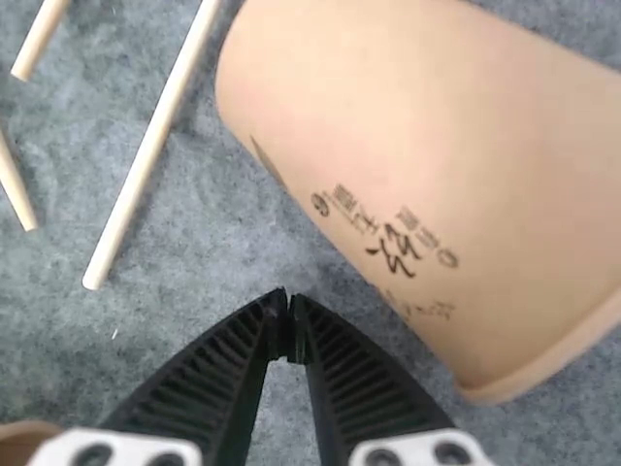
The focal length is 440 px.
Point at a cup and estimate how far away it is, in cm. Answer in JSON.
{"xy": [438, 175], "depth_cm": 7.5}
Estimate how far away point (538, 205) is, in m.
0.069
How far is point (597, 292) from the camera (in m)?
0.064
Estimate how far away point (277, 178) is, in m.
0.104
